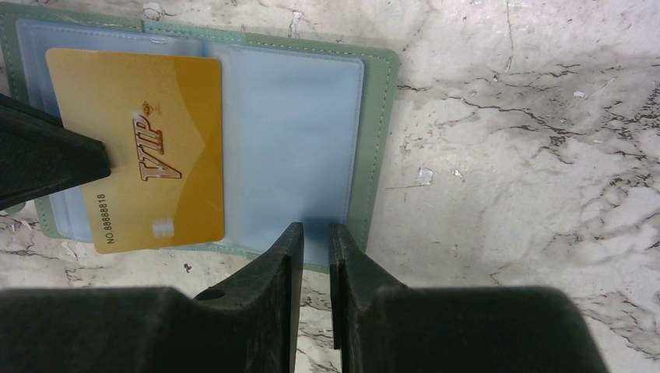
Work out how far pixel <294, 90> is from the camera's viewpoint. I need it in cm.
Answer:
13.2
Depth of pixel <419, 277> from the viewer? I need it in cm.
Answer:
16.3
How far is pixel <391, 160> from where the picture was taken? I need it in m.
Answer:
0.144
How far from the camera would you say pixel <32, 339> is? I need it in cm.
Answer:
3.1
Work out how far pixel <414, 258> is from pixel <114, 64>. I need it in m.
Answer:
0.144
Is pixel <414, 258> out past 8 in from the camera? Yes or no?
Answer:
no
